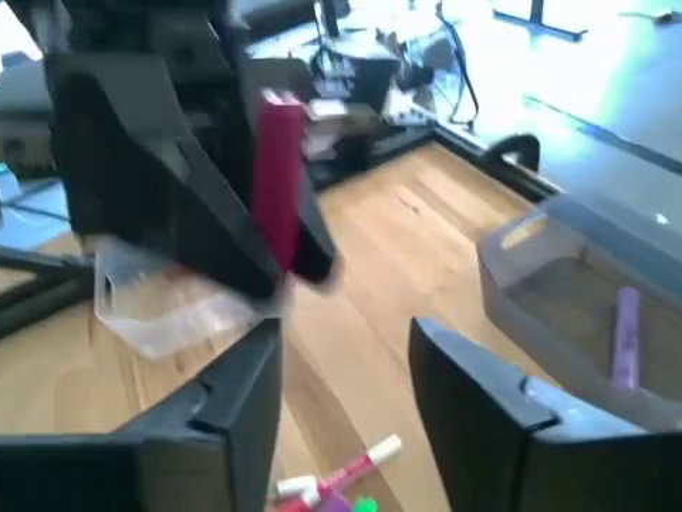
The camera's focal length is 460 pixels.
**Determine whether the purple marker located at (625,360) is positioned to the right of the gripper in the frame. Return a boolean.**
True

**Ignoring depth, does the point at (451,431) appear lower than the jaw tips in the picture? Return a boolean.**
True.

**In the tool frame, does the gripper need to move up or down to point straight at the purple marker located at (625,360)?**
Down.

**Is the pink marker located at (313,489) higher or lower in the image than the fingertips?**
Lower.

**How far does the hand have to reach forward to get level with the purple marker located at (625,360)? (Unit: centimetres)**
Approximately 22.1 centimetres.

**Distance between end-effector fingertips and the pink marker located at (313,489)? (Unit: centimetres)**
Approximately 29.9 centimetres.

